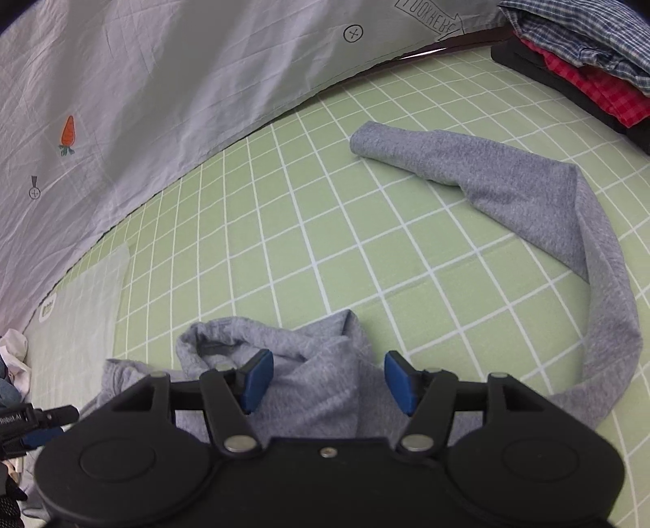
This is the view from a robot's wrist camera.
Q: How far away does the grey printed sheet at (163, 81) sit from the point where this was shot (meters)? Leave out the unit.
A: 0.295
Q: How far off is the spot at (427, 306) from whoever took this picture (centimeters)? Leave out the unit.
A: 19.3
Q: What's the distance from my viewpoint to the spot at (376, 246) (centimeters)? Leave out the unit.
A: 22.8
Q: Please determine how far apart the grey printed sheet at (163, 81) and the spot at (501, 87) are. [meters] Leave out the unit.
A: 0.447
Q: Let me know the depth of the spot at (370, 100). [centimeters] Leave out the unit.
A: 33.2
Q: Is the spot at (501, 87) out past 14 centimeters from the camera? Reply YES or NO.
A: YES
